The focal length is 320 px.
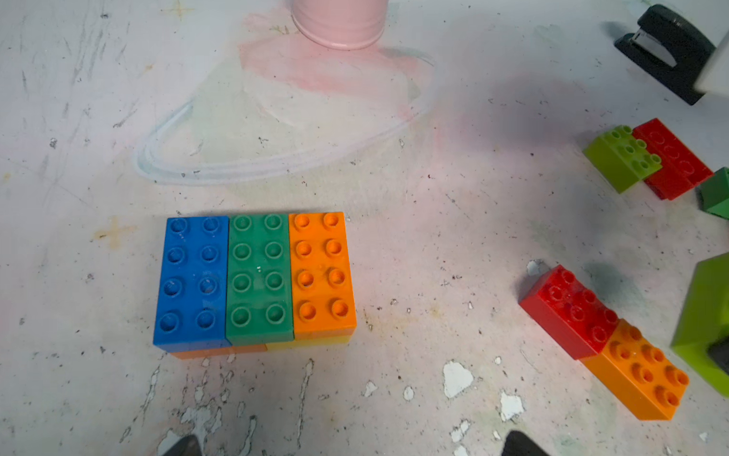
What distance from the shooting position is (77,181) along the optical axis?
0.698ft

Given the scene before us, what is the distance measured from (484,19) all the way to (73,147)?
40.0 centimetres

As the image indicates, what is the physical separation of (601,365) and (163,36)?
40.8 centimetres

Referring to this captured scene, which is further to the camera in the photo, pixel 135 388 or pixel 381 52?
pixel 381 52

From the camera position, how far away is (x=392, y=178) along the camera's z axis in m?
0.254

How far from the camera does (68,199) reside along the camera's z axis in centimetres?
20.6

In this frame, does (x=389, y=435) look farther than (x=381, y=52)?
No

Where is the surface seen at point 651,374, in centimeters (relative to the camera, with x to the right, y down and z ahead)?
(16.8, 8.1, 18.9)

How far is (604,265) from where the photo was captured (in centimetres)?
24.8

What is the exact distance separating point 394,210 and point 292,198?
0.245 feet

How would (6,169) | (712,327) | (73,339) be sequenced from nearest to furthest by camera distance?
(712,327) < (73,339) < (6,169)

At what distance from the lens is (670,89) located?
368mm

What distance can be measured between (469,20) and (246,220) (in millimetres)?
333

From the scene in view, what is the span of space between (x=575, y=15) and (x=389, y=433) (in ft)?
1.550

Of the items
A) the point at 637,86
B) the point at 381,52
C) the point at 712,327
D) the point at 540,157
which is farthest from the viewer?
the point at 637,86

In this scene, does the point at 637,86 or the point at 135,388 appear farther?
the point at 637,86

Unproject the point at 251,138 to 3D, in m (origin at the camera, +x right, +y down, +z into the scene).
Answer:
(-0.087, -0.064, 0.250)

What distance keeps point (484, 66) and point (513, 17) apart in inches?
3.83

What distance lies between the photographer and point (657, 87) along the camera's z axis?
14.43 inches

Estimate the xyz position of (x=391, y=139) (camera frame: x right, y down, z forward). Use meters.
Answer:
(0.022, -0.067, 0.272)

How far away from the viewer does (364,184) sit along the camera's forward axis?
24.7cm

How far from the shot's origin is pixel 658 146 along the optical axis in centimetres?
28.9

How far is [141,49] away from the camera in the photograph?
0.906ft
